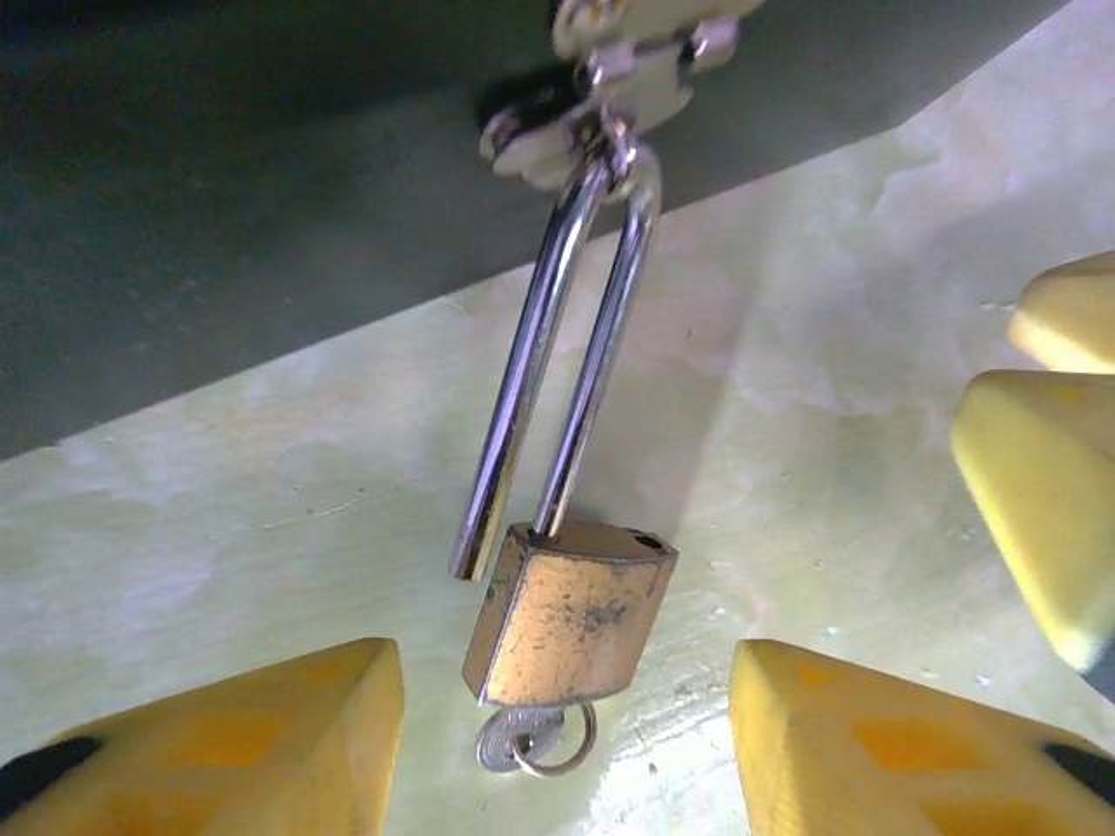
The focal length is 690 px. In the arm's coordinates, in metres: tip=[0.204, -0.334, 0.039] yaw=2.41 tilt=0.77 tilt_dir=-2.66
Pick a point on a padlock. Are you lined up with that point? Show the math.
Padlock: at (567, 610)
Where the gripper would land, going straight down: (557, 628)
Error right in the picture: about 0.002 m
Error up in the picture: about 0.003 m
Picture right, in the arm's axes = (cos(yaw), sin(yaw)) = (cos(2.41), sin(2.41)) = (-0.744, 0.668)
Picture up, in the arm's axes = (-sin(yaw), cos(yaw)) = (-0.668, -0.744)
Move = error right * picture right + error up * picture up = 0.002 * (-0.744, 0.668) + 0.003 * (-0.668, -0.744) = (-0.003, -0.001) m
Target = tip + move = (0.204, -0.334) + (-0.003, -0.001) = (0.201, -0.335) m
Length of the move = sqrt((-0.003)^2 + (-0.001)^2) = 0.003 m
Lined up (within 0.02 m)? 0.003 < 0.02, so yes
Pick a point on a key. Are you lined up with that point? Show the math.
Key: at (532, 744)
Where the gripper would land, going straight down: (557, 628)
Error right in the picture: about 0.003 m
Error up in the picture: about -0.021 m
Picture right, in the arm's axes = (cos(yaw), sin(yaw)) = (cos(2.41), sin(2.41)) = (-0.744, 0.668)
Picture up, in the arm's axes = (-sin(yaw), cos(yaw)) = (-0.668, -0.744)
Move = error right * picture right + error up * picture up = 0.003 * (-0.744, 0.668) + (-0.021) * (-0.668, -0.744) = (0.012, 0.018) m
Target = tip + move = (0.204, -0.334) + (0.012, 0.018) = (0.216, -0.316) m
Length of the move = sqrt(0.012^2 + 0.018^2) = 0.022 m
Lined up (within 0.02 m)? 0.022 >= 0.02, so no
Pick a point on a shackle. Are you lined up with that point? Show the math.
Shackle: at (539, 319)
Where the gripper would land, going straight down: (557, 628)
Error right in the picture: about -0.009 m
Error up in the picture: about 0.039 m
Picture right, in the arm's axes = (cos(yaw), sin(yaw)) = (cos(2.41), sin(2.41)) = (-0.744, 0.668)
Picture up, in the arm's axes = (-sin(yaw), cos(yaw)) = (-0.668, -0.744)
Move = error right * picture right + error up * picture up = -0.009 * (-0.744, 0.668) + 0.039 * (-0.668, -0.744) = (-0.019, -0.035) m
Target = tip + move = (0.204, -0.334) + (-0.019, -0.035) = (0.185, -0.369) m
Length of the move = sqrt((-0.019)^2 + (-0.035)^2) = 0.040 m
Lined up (within 0.02 m)? 0.040 >= 0.02, so no
